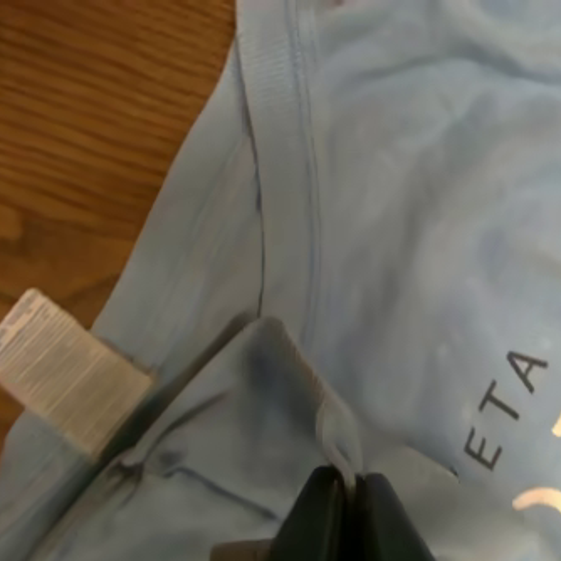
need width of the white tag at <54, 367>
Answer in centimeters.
Looks like 2.7 cm.
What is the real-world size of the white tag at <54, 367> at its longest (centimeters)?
My estimate is 4.7 cm.
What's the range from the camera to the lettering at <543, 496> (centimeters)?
Estimated at 17.9 cm.
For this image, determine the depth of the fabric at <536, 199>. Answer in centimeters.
It's 17.6 cm away.
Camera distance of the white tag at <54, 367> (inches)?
That's 6.3 in.
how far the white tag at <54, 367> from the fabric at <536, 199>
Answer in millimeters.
That's roughly 157 mm.
